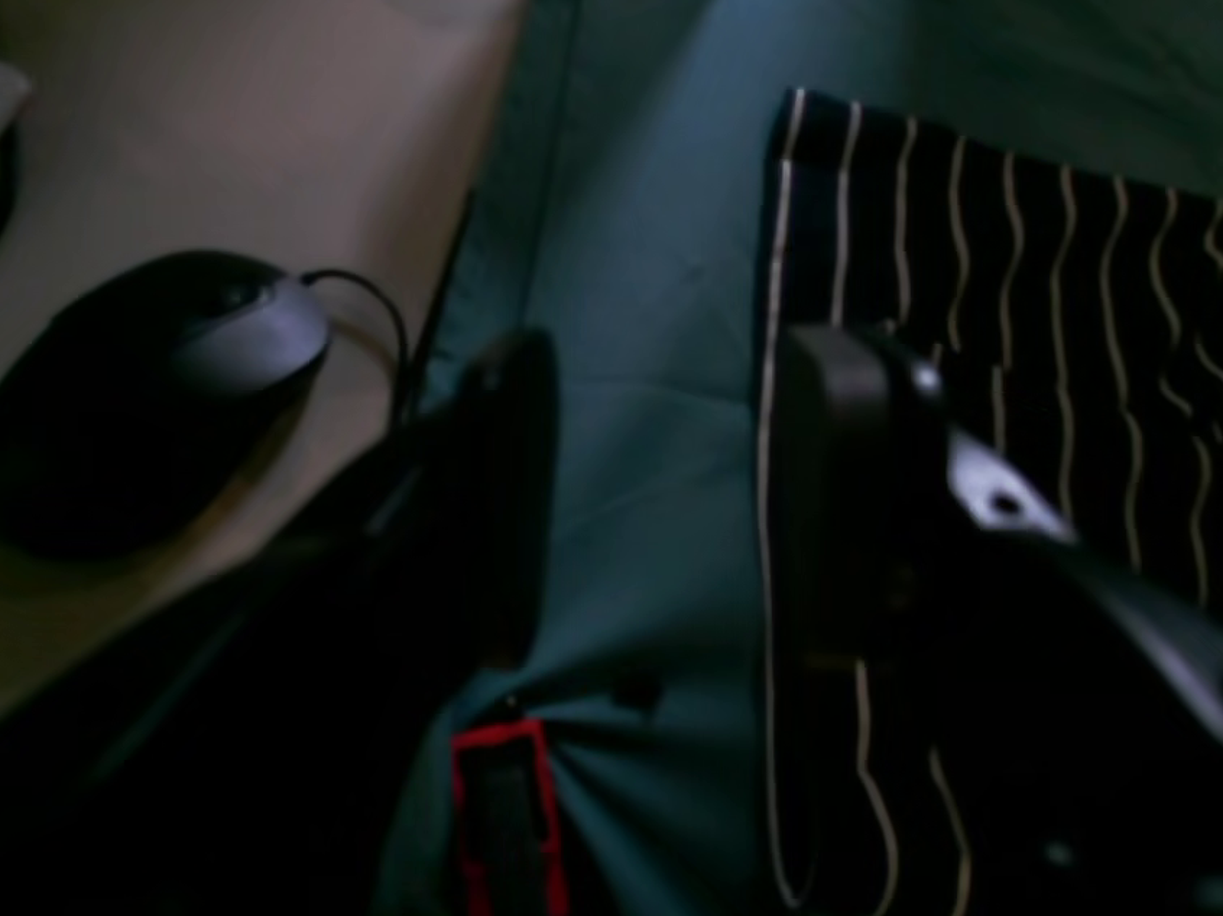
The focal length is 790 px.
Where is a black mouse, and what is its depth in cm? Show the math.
Pixel: (168, 366)
Edges: (17, 546), (258, 261)
Apparent span = √((258 − 17)² + (546 − 261)²) = 373 px
True span ≈ 10.4 cm
Distance from the camera = focal length × true span / apparent span = 790 × 10.4 / 373 = 22.0 cm
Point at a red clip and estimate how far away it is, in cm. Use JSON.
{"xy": [489, 739], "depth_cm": 22.6}
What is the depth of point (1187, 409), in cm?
33.3
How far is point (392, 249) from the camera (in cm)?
28.0
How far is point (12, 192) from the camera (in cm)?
25.5
